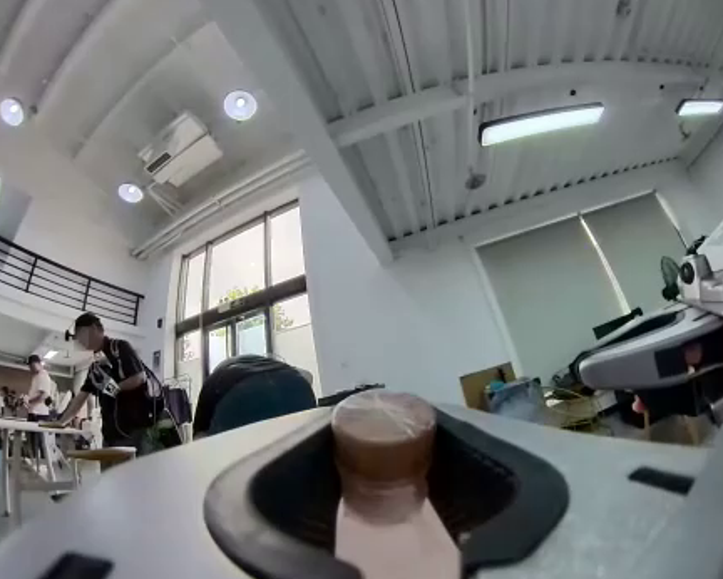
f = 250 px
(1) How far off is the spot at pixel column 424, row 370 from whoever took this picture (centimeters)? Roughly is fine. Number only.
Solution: 286
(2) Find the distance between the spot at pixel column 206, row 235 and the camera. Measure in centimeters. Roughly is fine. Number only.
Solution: 514
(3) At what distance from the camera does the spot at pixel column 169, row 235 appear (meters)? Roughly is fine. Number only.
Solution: 5.08
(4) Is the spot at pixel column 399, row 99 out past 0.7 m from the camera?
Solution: yes
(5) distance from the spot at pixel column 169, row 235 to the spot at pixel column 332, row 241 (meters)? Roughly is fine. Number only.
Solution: 4.21
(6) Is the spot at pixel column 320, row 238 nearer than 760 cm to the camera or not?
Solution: yes
